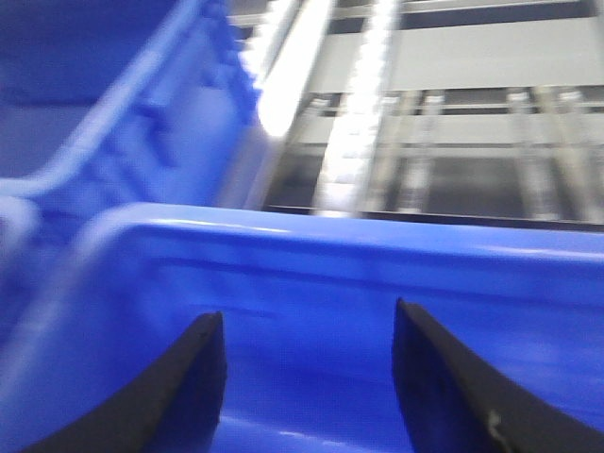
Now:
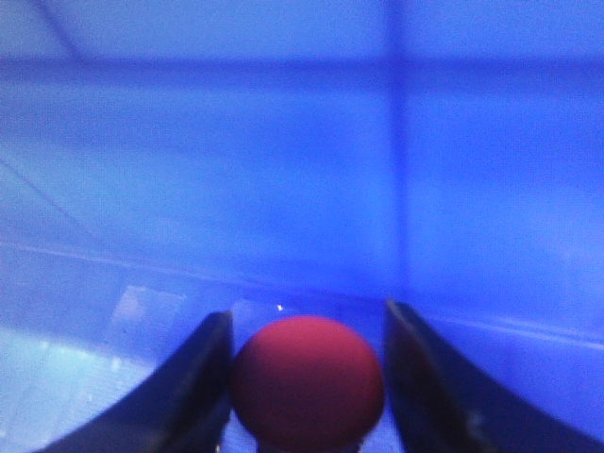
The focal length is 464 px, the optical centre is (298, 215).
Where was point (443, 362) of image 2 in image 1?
on the gripper
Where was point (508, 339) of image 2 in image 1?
out of view
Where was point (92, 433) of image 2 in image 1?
on the gripper
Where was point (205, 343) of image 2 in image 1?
on the gripper
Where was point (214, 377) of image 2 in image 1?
on the gripper
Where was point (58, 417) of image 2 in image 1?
out of view
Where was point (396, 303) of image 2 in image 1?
on the gripper
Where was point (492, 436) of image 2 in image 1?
on the gripper
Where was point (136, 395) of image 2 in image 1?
on the gripper
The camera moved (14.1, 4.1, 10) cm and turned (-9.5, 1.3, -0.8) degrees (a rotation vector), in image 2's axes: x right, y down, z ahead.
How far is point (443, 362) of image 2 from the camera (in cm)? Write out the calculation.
In image 1: it moves with the camera, so can't triangulate
Estimated depth ≈ 8.4 cm
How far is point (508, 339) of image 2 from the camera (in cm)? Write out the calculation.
In image 1: out of view, so can't triangulate
Estimated depth ≈ 18.2 cm
